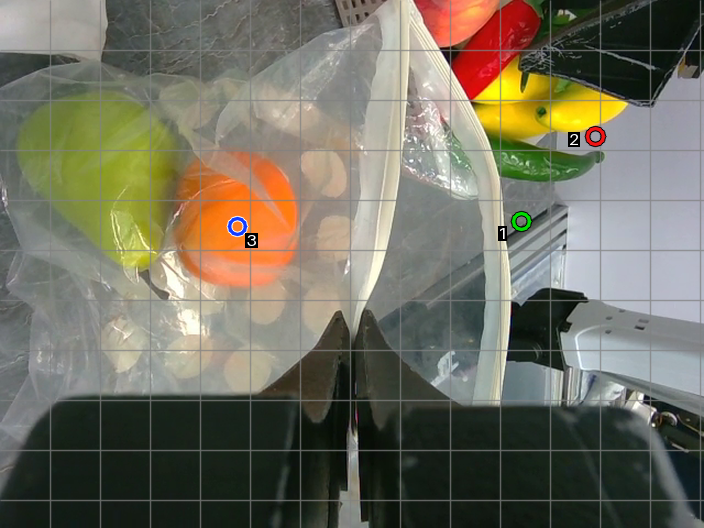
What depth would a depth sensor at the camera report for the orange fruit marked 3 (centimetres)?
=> 22.4 centimeters
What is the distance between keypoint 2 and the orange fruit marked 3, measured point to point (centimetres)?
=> 63.1 centimeters
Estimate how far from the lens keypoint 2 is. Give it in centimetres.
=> 65.4 centimeters
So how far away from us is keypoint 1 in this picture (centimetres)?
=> 64.2 centimeters
